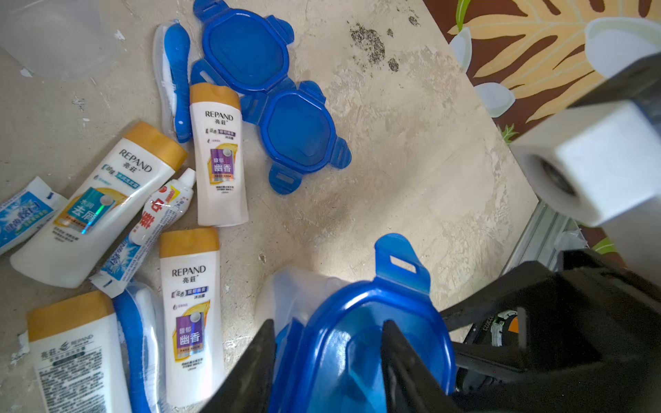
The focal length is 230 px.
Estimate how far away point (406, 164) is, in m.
0.312
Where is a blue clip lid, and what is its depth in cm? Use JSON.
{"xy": [246, 40], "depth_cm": 24.3}
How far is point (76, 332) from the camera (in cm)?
15.2
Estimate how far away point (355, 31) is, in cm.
31.2
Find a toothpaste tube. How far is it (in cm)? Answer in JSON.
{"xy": [166, 205], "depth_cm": 18.9}
